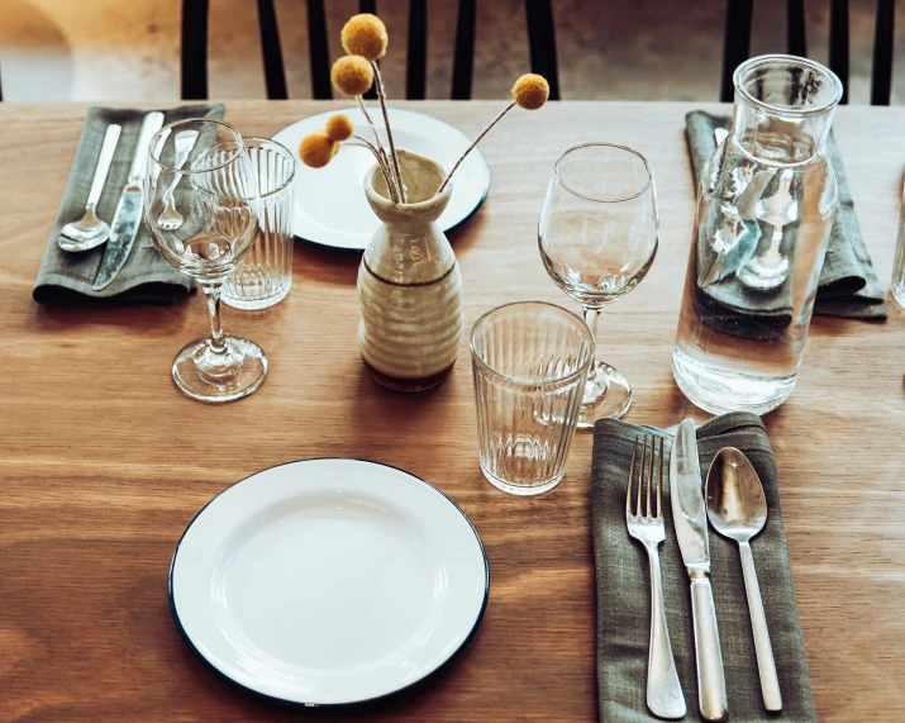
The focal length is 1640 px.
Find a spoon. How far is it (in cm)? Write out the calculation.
Position in the image: (743, 526)
Endpoints: (725, 447), (773, 708)
Size in pixels = √((773 - 725)² + (708 - 447)²) = 265 px
True size ≈ 19.5 cm
Depth = focal length · true size / size in pixels = 1640 · 19.5 / 265 = 120.7 cm
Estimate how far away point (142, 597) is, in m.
1.16
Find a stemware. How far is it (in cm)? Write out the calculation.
Position in the image: (205, 243)
Endpoints: (193, 119), (223, 400)
Size in pixels = √((223 - 193)² + (400 - 119)²) = 283 px
True size ≈ 22.1 cm
Depth = focal length · true size / size in pixels = 1640 · 22.1 / 283 = 128.1 cm
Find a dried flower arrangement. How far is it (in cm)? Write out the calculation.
Position in the image: (362, 79)
Endpoints: (301, 142), (544, 101)
Size in pixels = √((544 - 301)² + (142 - 101)²) = 246 px
True size ≈ 16.9 cm
Depth = focal length · true size / size in pixels = 1640 · 16.9 / 246 = 112.7 cm
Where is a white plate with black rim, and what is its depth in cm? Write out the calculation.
Position in the image: (329, 583)
Endpoints: (170, 590), (489, 575)
Size in pixels = √((489 - 170)² + (590 - 575)²) = 319 px
True size ≈ 22.6 cm
Depth = focal length · true size / size in pixels = 1640 · 22.6 / 319 = 116.2 cm
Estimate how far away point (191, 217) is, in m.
1.26
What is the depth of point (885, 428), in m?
1.30
